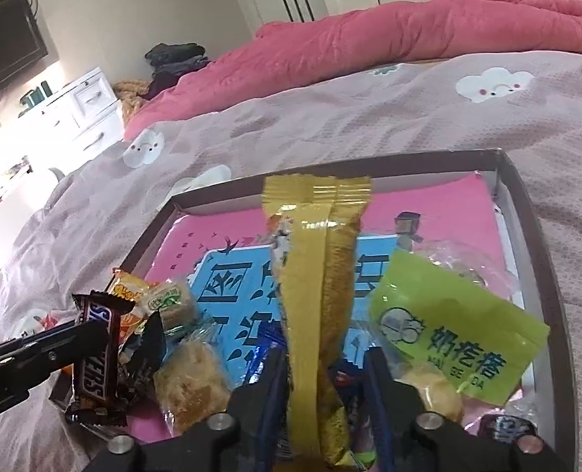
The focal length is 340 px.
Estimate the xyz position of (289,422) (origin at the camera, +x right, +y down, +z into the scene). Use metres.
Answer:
(-0.001, 0.056, 0.091)

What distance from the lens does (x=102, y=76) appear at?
1.368 meters

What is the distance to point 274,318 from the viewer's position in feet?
0.650

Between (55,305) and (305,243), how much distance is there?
0.386 m

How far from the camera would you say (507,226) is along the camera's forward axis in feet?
0.575

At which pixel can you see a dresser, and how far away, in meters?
(86,107), 1.307 meters

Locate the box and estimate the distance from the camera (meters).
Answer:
(534,238), 0.143 meters

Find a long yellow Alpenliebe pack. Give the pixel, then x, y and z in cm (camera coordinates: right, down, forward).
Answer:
(318, 303), at (0.8, 1.9, 9.3)

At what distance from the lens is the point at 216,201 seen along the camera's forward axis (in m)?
0.313

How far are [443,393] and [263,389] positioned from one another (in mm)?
66

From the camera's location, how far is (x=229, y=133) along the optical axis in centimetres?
44.2

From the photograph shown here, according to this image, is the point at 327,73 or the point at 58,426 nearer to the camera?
the point at 58,426

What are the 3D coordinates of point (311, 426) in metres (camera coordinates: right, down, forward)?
(0.005, 0.057, 0.089)

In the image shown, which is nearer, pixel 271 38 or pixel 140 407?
pixel 140 407

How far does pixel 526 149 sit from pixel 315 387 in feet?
0.844

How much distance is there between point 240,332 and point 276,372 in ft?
0.370

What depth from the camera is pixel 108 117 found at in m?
1.424

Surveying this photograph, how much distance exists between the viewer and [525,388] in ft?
0.362

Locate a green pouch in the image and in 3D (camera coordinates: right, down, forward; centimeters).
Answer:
(457, 342), at (6.7, 4.2, 11.9)

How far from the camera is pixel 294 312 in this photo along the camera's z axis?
0.095 meters

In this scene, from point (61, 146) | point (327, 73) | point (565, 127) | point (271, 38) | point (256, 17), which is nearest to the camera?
point (565, 127)
